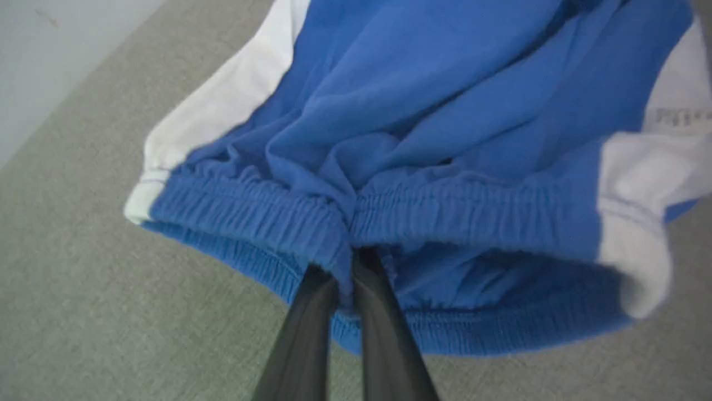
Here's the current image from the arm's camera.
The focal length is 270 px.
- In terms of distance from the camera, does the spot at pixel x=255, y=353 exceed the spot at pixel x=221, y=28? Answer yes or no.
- no
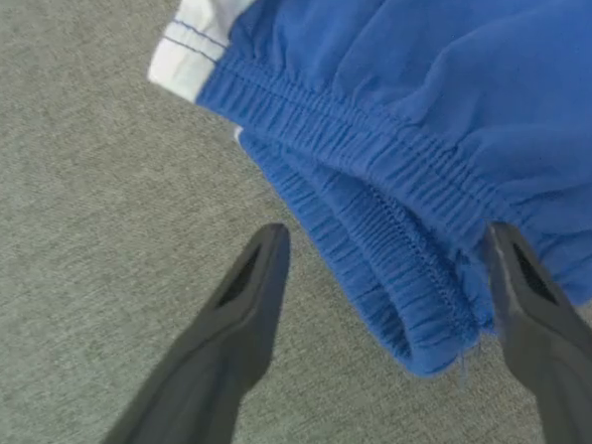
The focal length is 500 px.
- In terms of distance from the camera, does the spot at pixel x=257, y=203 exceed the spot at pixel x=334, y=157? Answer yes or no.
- yes
